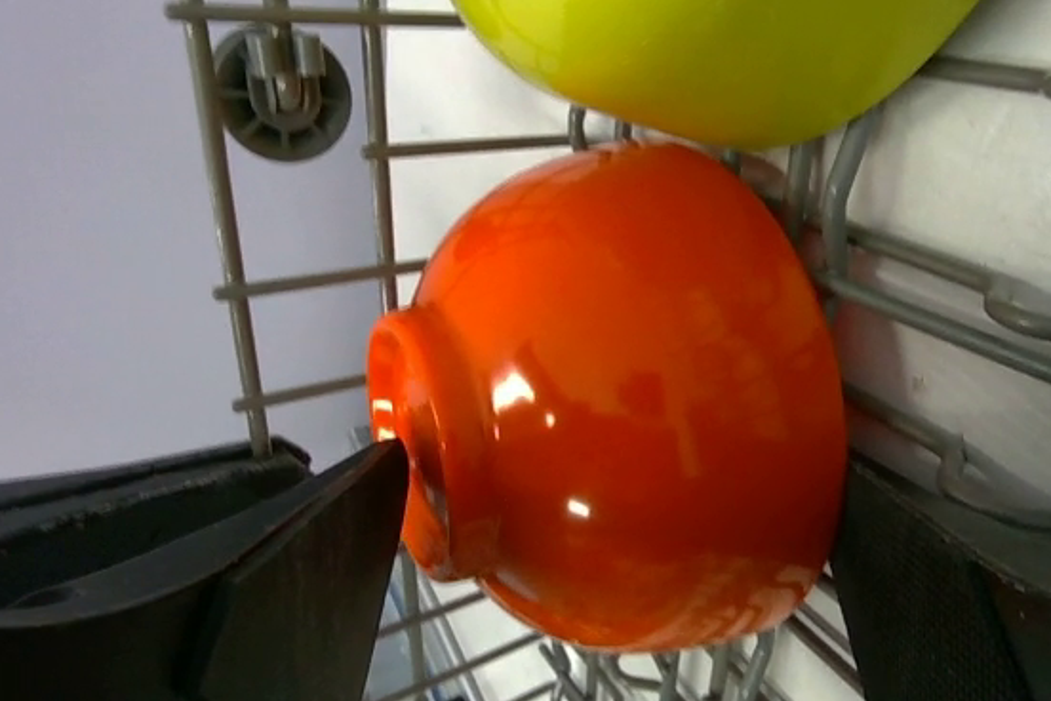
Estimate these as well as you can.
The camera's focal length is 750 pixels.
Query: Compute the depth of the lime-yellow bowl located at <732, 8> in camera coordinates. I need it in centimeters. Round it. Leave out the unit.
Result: 9
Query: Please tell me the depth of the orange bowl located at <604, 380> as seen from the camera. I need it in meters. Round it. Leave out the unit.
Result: 0.11
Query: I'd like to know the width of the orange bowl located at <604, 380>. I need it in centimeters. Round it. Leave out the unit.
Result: 7
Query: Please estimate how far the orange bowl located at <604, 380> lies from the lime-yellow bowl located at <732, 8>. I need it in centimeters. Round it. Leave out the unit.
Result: 5
